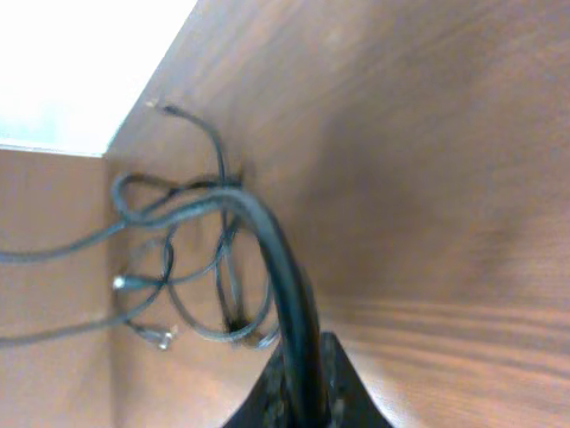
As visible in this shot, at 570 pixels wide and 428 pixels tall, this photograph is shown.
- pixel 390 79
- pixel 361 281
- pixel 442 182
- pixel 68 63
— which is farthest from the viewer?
pixel 68 63

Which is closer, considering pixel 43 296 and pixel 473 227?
pixel 473 227

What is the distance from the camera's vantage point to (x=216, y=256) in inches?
17.87

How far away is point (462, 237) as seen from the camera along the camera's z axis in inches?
7.64

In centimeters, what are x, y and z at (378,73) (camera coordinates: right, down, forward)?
(6.0, -9.1, 24.4)

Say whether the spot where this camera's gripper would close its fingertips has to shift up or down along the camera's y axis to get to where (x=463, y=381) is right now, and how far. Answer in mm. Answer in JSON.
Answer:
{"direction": "down", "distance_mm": 53}

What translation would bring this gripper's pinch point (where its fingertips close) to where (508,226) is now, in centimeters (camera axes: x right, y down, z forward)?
(9.9, -2.9, 7.9)

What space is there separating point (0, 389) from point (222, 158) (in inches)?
30.22

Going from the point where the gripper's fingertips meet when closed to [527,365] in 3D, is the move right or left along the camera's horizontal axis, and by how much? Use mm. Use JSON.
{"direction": "right", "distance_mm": 104}

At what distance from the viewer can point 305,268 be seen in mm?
309

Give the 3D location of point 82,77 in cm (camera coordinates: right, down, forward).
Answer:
(-34.7, -23.5, 68.7)

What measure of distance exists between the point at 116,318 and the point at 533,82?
3.168 feet

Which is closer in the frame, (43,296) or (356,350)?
(356,350)

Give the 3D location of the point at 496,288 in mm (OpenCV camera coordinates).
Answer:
(103, 36, 179)

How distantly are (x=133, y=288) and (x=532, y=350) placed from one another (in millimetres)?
758

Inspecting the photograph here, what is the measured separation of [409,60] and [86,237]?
938mm

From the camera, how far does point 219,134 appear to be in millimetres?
449

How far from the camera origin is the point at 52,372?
88.0 centimetres

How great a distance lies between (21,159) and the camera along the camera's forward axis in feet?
3.056

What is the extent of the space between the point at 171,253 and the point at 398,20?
1.540ft

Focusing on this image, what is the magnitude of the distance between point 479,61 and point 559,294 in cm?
11.7

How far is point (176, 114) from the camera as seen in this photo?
0.574 meters

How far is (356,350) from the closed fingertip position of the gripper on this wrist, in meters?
0.181

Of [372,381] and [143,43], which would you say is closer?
[372,381]

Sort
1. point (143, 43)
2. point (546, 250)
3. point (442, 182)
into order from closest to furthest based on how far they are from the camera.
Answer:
point (546, 250) → point (442, 182) → point (143, 43)

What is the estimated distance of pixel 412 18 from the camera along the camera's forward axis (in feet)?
0.722

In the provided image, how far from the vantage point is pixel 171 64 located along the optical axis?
0.595 meters
